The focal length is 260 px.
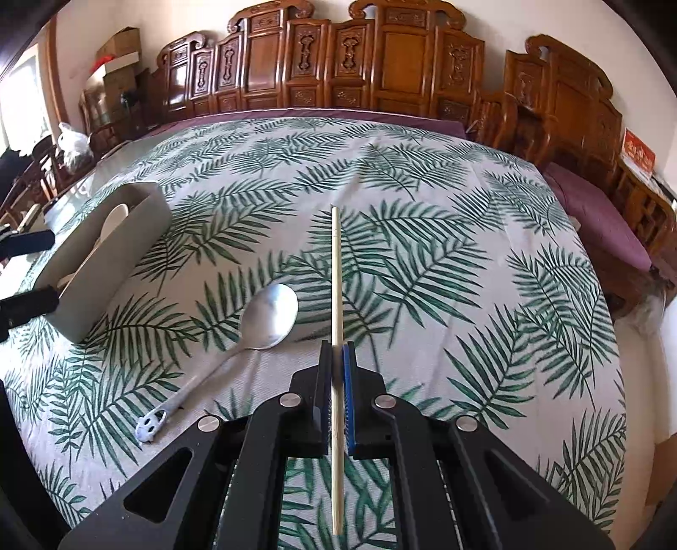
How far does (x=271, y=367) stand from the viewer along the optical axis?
16.6 centimetres

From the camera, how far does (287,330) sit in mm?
174

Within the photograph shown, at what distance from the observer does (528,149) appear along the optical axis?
538 mm

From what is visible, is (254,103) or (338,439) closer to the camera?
(338,439)

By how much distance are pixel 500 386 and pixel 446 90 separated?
1.178m

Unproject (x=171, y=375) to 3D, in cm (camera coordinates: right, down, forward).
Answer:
(-12.3, 6.7, 15.8)

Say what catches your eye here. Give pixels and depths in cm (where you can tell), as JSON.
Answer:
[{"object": "metal spoon", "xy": [262, 326], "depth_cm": 17.8}, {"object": "grey utensil bin", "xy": [106, 271]}, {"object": "worktop", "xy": [466, 237], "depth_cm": 24.7}]

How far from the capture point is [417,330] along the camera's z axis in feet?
0.598

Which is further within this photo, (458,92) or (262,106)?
(262,106)

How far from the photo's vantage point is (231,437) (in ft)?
0.211

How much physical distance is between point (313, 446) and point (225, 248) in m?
0.221

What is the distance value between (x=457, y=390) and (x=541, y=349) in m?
0.092

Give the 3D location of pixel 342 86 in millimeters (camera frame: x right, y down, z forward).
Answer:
(28, -913, 944)

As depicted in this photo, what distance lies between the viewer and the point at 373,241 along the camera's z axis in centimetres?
24.1

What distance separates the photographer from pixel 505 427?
13.0 centimetres

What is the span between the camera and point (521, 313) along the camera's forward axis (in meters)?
0.187

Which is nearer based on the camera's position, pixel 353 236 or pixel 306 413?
pixel 306 413

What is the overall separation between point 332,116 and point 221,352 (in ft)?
3.338
